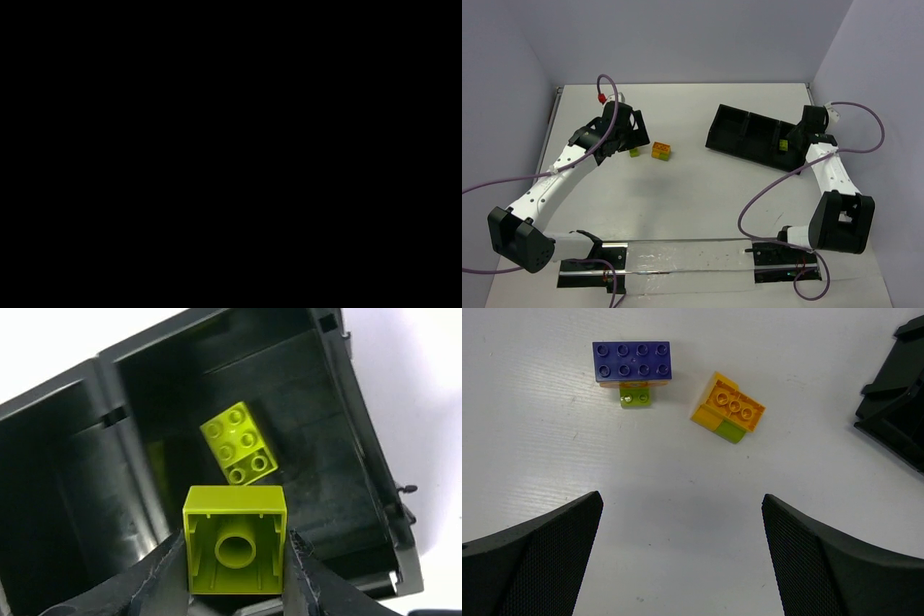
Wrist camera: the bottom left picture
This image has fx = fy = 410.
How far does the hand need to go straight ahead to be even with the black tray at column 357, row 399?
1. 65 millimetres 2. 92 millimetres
1. 65 millimetres
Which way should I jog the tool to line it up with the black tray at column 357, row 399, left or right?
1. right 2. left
1. right
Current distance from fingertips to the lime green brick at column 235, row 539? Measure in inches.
0.2 inches
